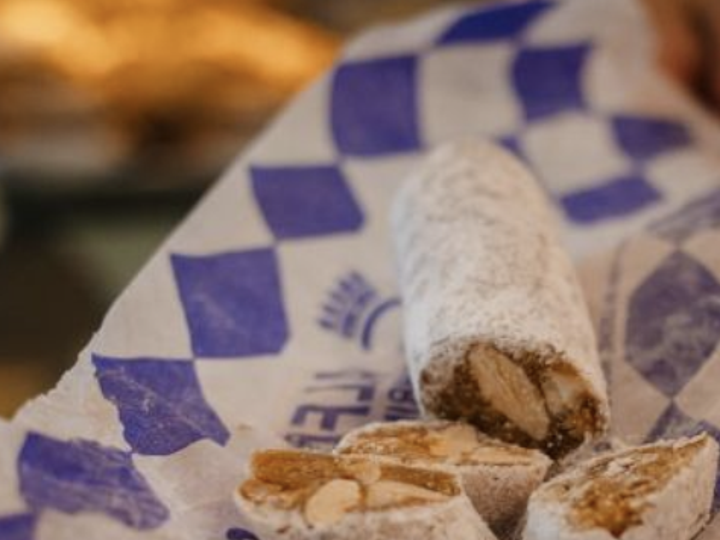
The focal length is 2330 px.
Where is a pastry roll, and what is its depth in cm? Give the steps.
Position in the image: (492, 304)
Opposite edges: (441, 149), (552, 455)
Apparent span = sqrt((552 - 441)^2 + (455 - 149)^2) = 326 px
Actual span ≈ 6.0 cm
Distance from the camera = focal length * actual span / apparent span = 2330 * 6.0 / 326 = 42.9 cm
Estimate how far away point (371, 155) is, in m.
0.50
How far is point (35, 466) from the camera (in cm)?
35.2
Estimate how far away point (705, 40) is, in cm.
57.4
